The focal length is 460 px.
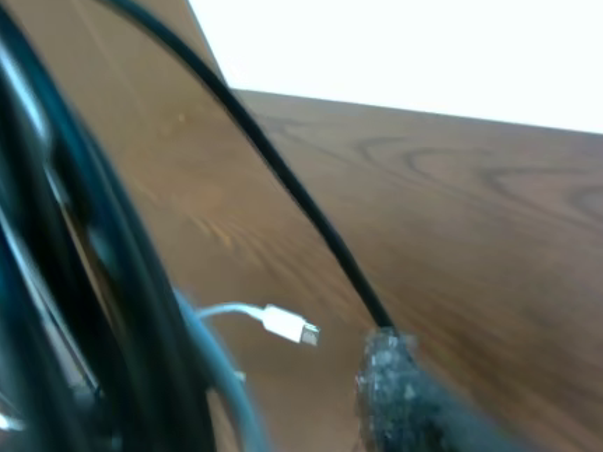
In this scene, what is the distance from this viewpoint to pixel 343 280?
1.640 feet

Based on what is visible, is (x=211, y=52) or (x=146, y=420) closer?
(x=146, y=420)

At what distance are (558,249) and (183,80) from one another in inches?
33.07

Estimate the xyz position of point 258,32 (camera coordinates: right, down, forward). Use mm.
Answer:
(-85, -373, 863)

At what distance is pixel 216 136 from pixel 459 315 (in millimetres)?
616

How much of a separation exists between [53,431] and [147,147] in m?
0.995

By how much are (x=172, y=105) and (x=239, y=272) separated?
60.4 cm

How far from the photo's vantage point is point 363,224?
0.556 m

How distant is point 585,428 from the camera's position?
0.331m

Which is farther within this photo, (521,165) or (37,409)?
(521,165)

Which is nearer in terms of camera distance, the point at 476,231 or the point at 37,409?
the point at 37,409

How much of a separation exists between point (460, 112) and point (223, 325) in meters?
0.431

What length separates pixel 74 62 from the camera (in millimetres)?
851

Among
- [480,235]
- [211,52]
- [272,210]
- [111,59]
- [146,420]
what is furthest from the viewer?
[211,52]

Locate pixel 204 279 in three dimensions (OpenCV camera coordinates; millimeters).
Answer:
(-126, 69, 577)

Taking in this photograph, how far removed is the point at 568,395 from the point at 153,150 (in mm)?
846

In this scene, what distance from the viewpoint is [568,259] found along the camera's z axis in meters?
0.432

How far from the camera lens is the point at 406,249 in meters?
0.504

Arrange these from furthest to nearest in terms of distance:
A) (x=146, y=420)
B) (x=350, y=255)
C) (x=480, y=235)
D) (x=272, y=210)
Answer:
1. (x=272, y=210)
2. (x=350, y=255)
3. (x=480, y=235)
4. (x=146, y=420)

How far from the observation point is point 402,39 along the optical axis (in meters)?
0.639

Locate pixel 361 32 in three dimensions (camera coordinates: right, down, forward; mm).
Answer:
(86, -285, 679)

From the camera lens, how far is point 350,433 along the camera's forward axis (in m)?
0.374

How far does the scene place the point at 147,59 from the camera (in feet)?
3.095
